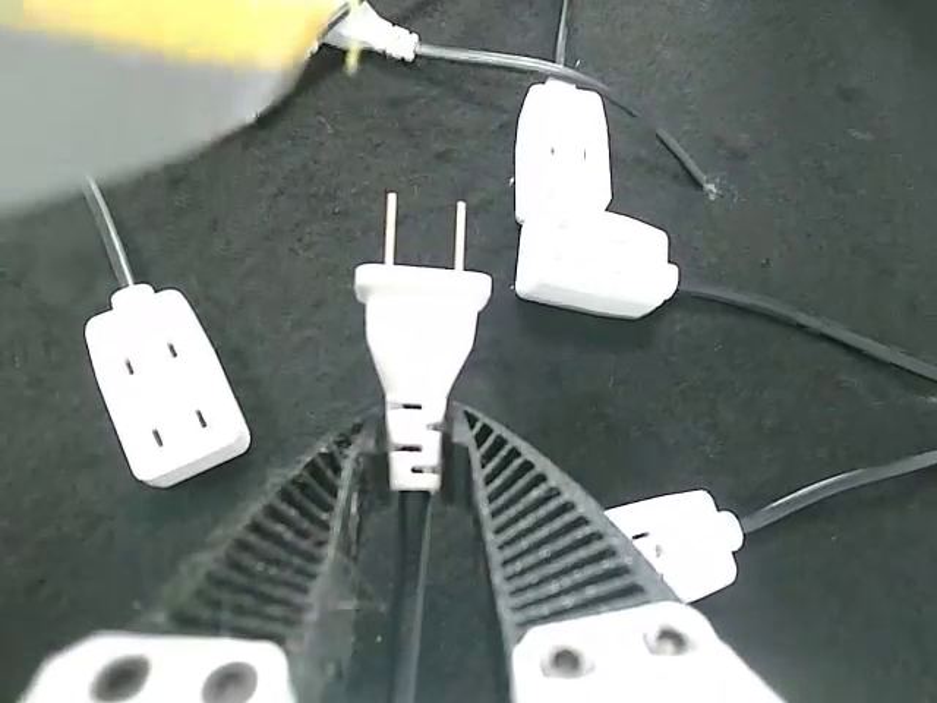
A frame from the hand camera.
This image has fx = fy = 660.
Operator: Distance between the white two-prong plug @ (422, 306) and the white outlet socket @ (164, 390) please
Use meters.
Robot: around 0.095 m
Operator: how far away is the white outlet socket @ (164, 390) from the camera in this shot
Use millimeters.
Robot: around 184 mm
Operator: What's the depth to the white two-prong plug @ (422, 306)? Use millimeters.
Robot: around 129 mm
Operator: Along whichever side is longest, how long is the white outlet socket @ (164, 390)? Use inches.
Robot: around 2.3 in
